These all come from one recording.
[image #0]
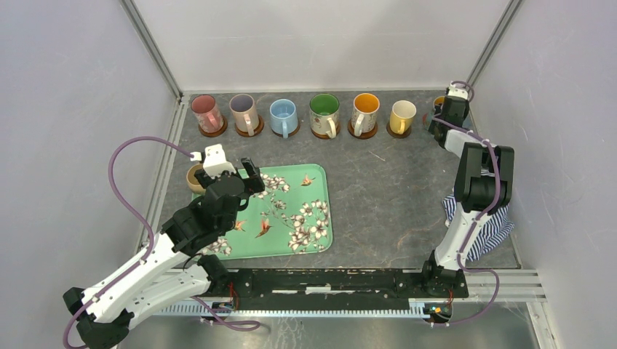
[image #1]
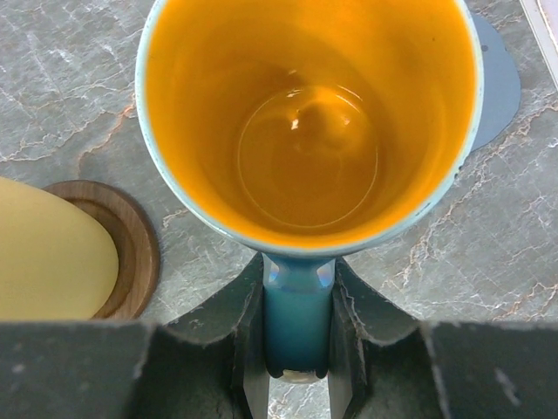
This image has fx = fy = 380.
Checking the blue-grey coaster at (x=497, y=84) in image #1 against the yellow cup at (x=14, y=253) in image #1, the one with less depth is the yellow cup.
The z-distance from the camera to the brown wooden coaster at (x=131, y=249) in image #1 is 20.4 cm.
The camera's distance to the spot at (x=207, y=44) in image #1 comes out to 10.3 cm.
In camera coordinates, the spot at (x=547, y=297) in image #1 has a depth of 19.0 cm.
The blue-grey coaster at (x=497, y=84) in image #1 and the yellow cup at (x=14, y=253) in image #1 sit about 23.3 cm from each other.
